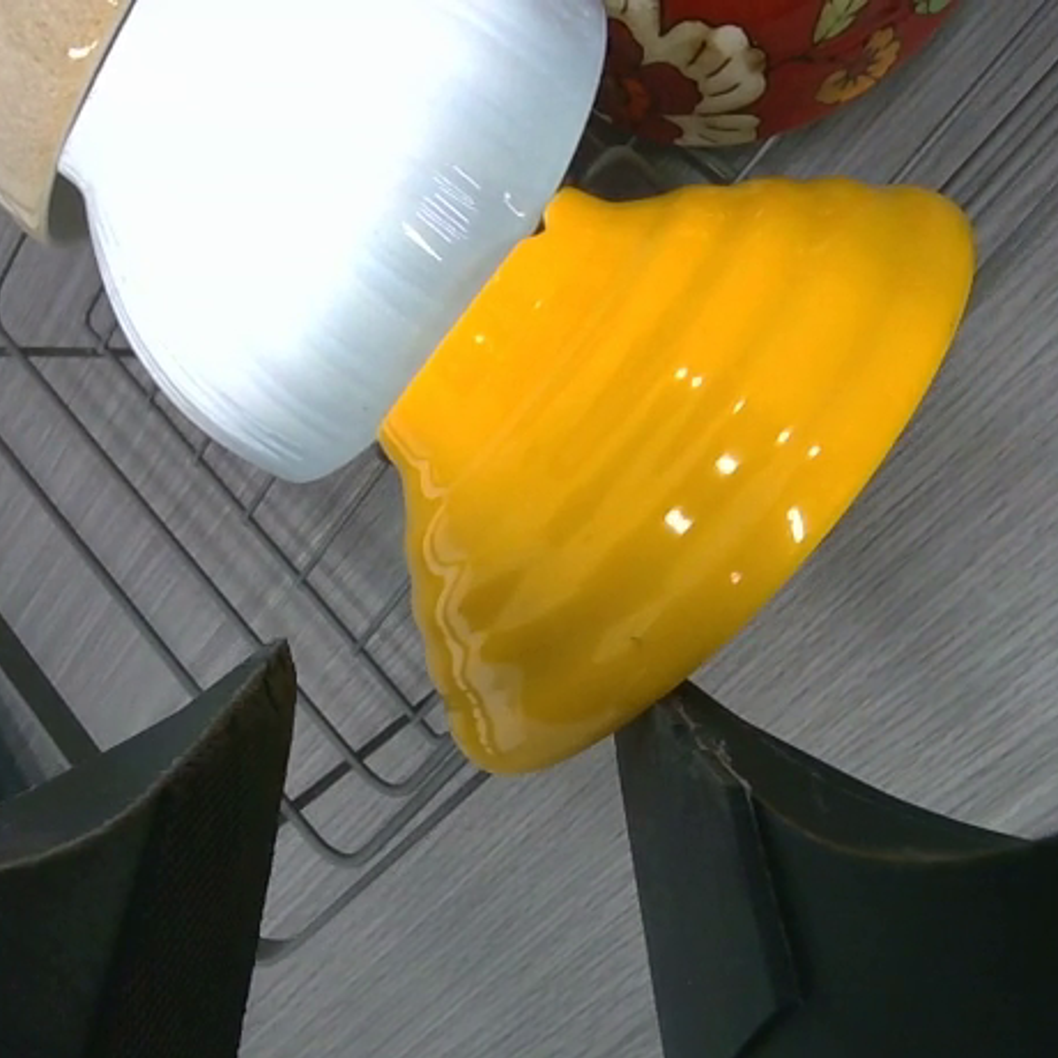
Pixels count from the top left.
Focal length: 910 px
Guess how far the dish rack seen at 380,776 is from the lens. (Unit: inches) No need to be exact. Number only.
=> 12
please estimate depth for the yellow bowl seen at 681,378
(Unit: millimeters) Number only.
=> 119
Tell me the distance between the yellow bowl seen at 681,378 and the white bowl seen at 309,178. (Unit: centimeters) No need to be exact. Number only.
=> 7
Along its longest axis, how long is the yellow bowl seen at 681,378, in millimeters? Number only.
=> 98
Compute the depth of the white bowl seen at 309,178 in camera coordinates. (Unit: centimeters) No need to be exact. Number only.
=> 14
